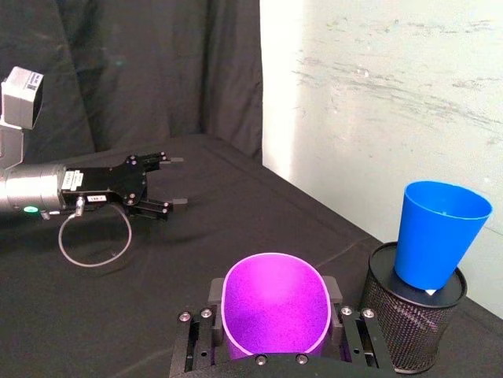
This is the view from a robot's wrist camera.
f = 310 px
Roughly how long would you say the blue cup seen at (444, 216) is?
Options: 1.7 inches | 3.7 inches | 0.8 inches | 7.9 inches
3.7 inches
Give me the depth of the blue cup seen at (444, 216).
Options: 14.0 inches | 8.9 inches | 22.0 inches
8.9 inches
